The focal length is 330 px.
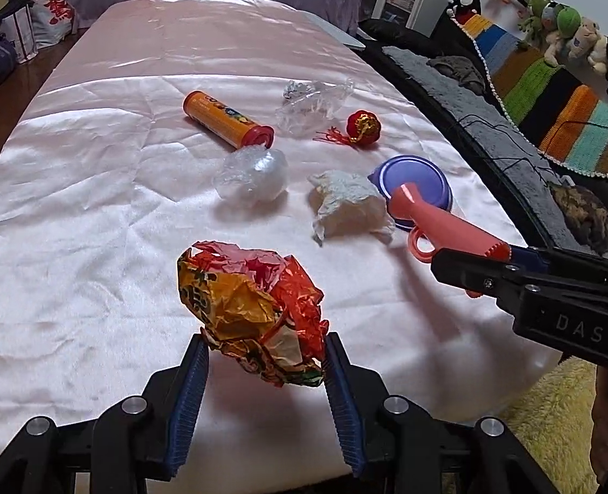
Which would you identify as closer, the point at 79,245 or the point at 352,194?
the point at 79,245

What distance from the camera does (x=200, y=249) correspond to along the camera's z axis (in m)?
0.124

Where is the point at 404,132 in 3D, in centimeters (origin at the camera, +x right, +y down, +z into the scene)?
(12.6, -14.0, 38.2)

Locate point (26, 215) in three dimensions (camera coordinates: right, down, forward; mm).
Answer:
(-203, -26, 182)

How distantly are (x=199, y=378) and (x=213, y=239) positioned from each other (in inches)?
5.02

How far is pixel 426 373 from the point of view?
0.188 meters

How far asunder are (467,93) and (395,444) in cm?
158.7

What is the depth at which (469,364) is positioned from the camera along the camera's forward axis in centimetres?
19.9

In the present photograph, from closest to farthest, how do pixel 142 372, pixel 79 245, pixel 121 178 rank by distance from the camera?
pixel 142 372 < pixel 79 245 < pixel 121 178

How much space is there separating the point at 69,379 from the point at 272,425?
0.109 metres

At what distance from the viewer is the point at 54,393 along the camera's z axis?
0.400 feet

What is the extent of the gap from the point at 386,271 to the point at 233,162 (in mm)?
132

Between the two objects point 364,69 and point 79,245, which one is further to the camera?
point 364,69

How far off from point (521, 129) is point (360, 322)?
1557 mm

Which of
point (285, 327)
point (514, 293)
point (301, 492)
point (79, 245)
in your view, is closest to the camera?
point (285, 327)

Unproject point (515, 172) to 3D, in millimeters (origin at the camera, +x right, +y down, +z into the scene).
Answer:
(684, -240, 896)

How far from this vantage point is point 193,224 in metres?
0.217

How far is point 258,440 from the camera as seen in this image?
0.142 meters

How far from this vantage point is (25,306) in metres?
0.145

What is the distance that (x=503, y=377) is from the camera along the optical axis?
20.4 cm

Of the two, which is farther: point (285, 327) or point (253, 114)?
point (253, 114)

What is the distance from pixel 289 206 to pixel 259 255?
0.425 feet

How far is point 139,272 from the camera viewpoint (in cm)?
18.3
